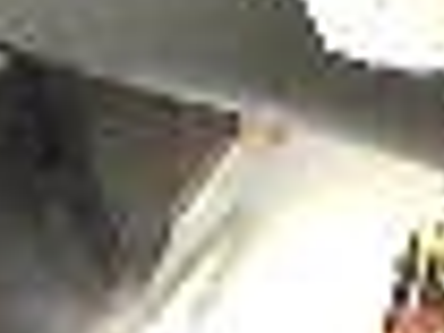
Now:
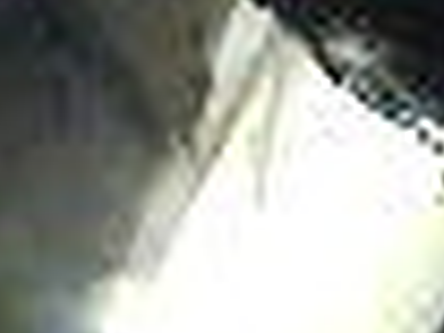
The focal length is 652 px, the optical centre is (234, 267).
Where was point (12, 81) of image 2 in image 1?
[3, 187]
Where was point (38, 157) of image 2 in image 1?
[5, 262]
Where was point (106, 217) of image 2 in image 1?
out of view
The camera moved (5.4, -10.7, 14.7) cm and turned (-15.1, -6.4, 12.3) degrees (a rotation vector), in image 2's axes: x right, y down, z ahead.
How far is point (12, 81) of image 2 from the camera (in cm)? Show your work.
In image 1: (3, 187)
Lens distortion: too large to triangulate
Estimated depth ≈ 215.6 cm
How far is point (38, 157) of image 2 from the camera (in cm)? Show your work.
In image 1: (5, 262)
Lens distortion: too large to triangulate
Estimated depth ≈ 241.5 cm
